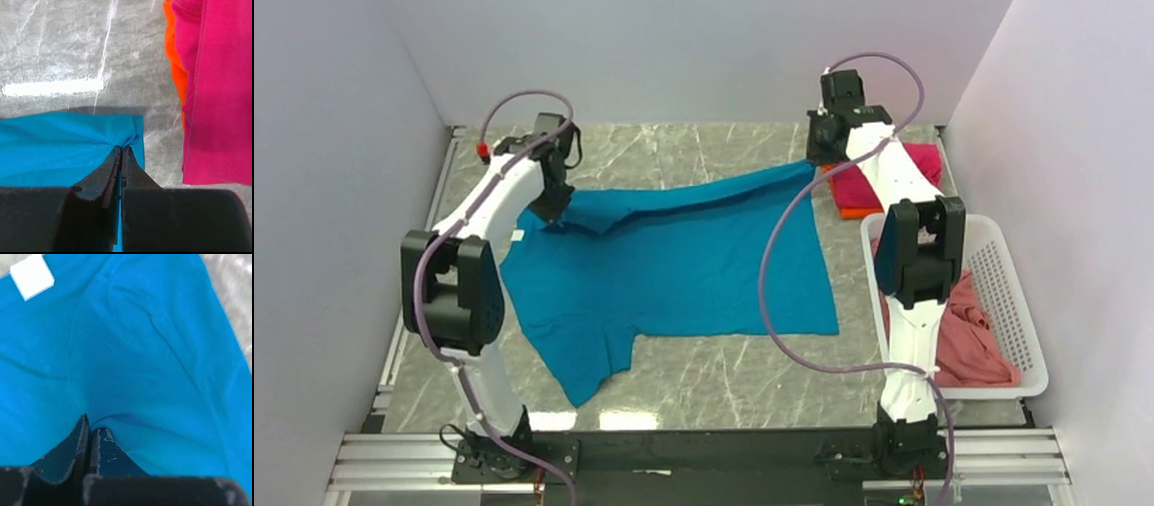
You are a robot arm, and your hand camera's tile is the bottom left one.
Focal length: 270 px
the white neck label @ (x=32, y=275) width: 2.9 cm
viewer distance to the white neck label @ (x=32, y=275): 20.7 cm
